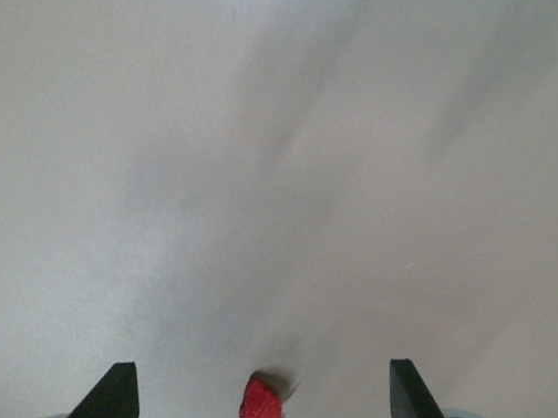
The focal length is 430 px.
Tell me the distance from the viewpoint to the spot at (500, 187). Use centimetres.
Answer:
26.4 centimetres
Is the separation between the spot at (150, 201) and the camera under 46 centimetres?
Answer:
yes
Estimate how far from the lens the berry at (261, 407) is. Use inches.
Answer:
11.7 inches
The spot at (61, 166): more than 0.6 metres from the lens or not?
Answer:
no
